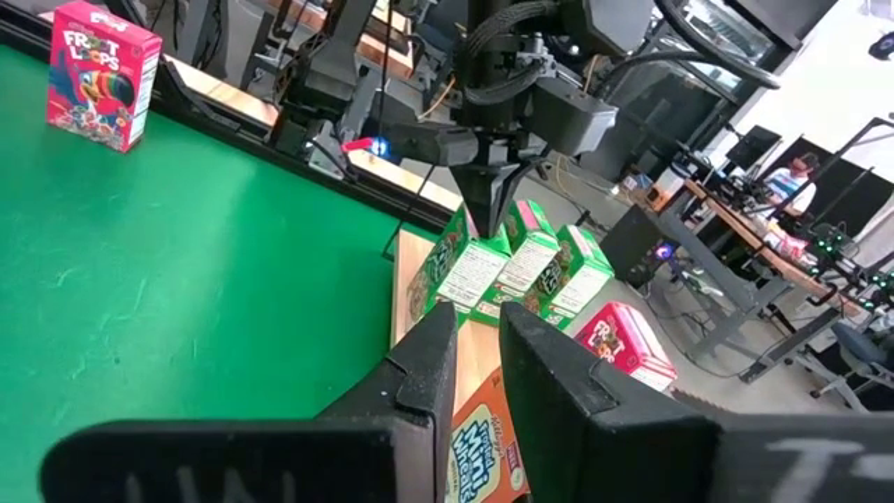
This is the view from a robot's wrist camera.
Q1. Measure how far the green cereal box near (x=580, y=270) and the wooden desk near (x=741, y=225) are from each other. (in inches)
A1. About 122.0 inches, straight-line.

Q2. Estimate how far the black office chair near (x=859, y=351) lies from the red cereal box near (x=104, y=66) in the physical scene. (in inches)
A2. Approximately 174.7 inches.

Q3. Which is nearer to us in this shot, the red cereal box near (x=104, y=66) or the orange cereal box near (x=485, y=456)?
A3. The orange cereal box is the nearer one.

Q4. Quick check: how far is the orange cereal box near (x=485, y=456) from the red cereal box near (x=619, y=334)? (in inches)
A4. Around 7.7 inches, point to point.

